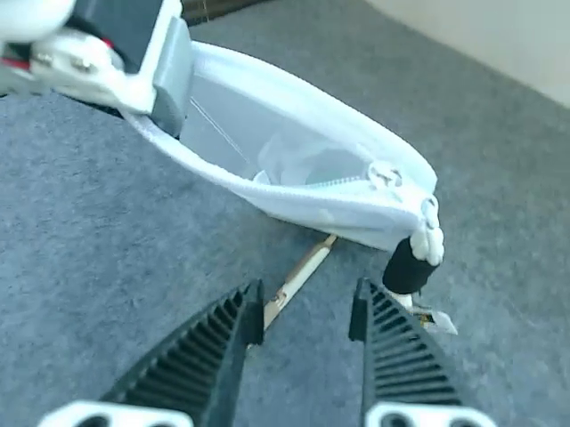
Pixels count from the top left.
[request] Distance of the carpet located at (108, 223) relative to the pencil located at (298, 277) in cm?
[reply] 18.1
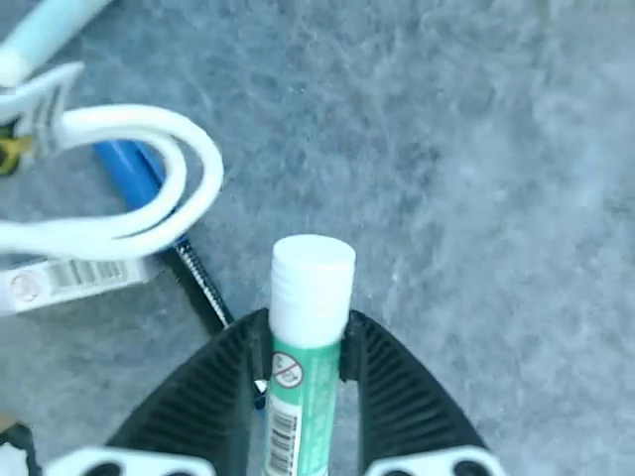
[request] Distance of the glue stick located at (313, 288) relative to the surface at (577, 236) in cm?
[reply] 10.3
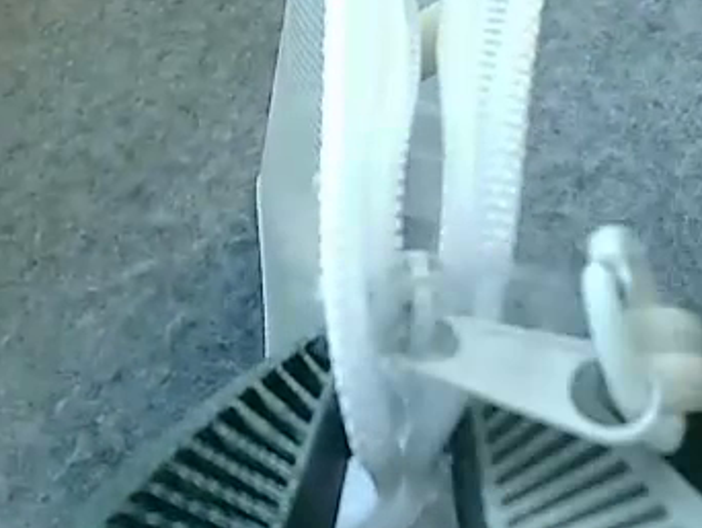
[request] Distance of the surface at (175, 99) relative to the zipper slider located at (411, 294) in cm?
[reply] 29.6
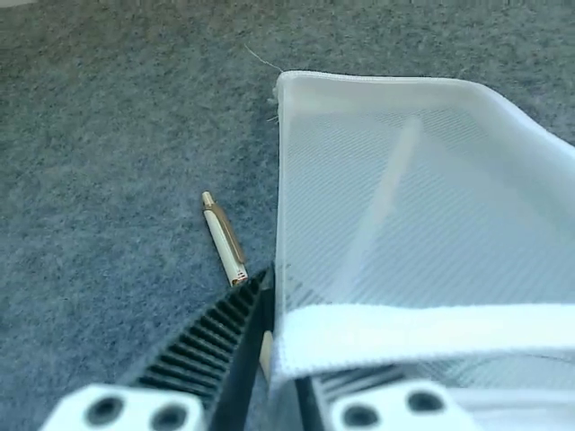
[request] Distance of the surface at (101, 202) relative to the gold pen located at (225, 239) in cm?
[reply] 10.2
